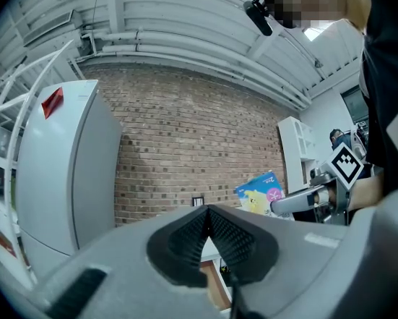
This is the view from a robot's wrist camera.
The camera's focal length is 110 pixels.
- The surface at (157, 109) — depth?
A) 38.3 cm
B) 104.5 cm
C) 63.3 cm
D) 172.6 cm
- B) 104.5 cm
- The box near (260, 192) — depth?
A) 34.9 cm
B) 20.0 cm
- B) 20.0 cm
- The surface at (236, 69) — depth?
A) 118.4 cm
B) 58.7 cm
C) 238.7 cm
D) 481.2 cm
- A) 118.4 cm
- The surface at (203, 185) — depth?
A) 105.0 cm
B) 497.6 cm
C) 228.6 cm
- A) 105.0 cm
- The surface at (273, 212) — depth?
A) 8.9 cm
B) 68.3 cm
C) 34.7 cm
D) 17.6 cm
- D) 17.6 cm
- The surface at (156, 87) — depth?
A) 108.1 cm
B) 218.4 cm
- A) 108.1 cm
